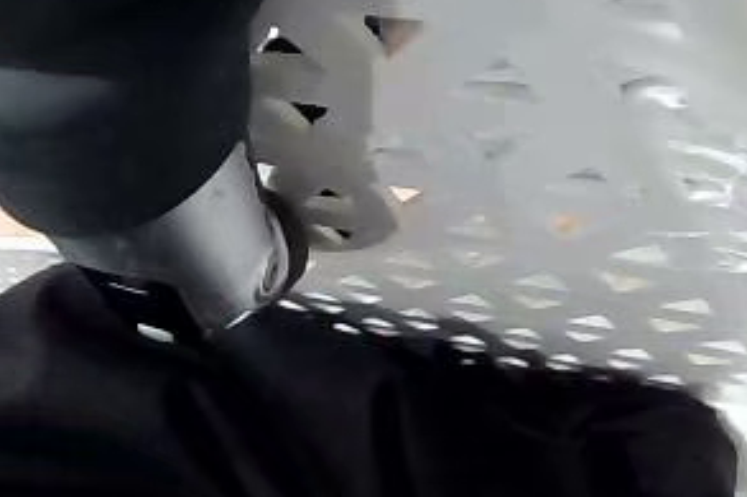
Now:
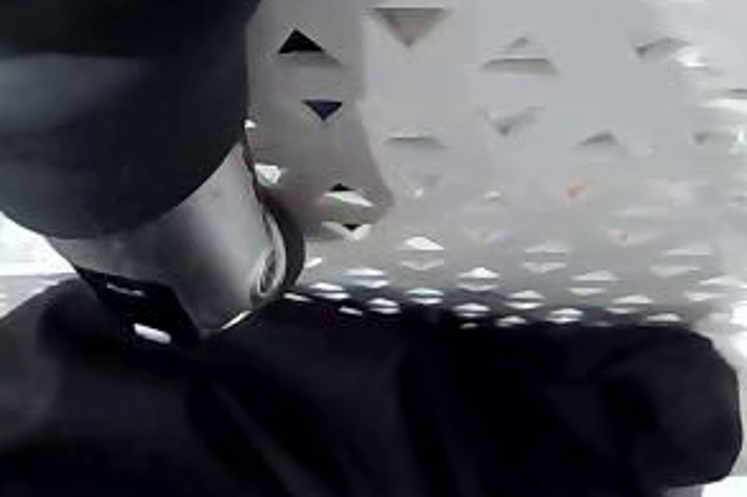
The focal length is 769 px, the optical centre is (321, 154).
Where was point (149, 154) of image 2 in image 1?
on the gripper
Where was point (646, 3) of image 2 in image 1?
moved
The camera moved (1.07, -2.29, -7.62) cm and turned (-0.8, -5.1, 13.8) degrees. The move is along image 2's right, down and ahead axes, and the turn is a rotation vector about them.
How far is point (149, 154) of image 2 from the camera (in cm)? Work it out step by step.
In image 1: it moves with the camera, so can't triangulate
Depth by eye ≈ 8.4 cm
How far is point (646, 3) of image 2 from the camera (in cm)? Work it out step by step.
In image 1: it moved, so can't triangulate
Depth by eye ≈ 9.3 cm
